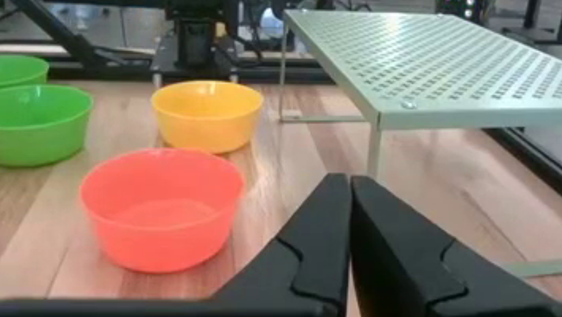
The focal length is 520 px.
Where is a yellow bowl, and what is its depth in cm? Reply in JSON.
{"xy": [228, 100], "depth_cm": 60.7}
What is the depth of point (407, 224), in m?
0.080
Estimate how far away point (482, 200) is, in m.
0.487
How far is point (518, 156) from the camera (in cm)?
58.5
